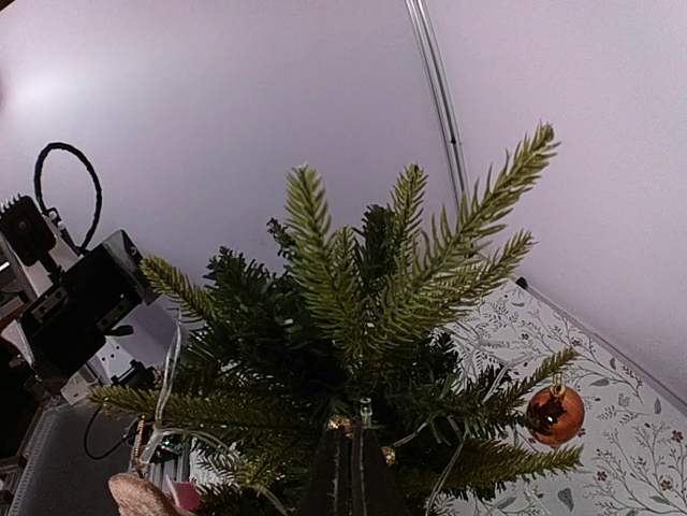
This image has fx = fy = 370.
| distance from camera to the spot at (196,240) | 28.8in |
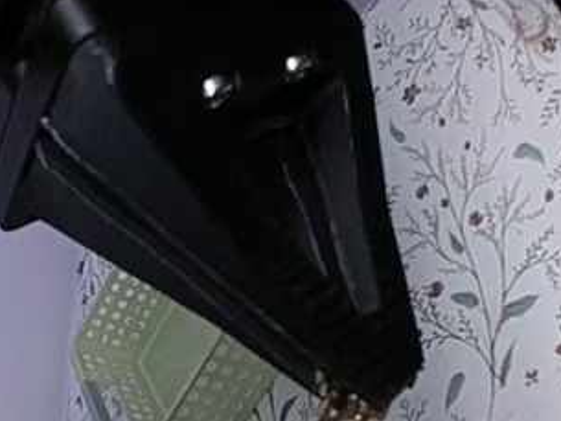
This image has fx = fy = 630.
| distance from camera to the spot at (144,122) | 3.6in |
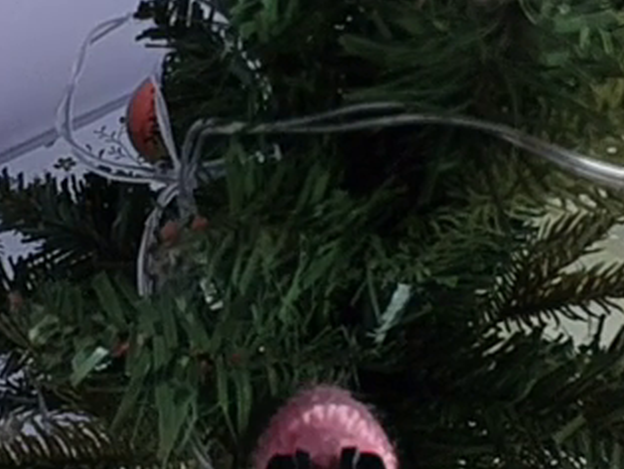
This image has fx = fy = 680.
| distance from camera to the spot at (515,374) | 6.3in |
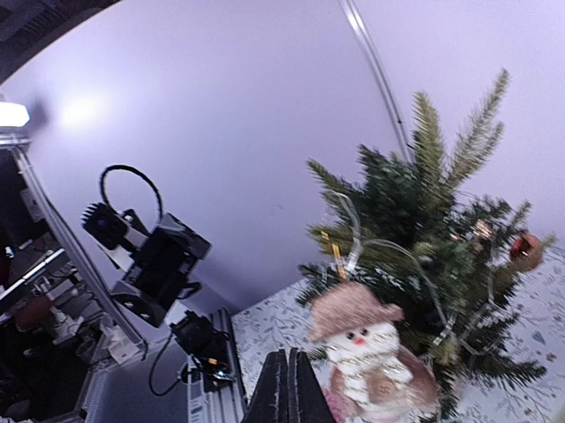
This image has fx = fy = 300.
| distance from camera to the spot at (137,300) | 10.8in |
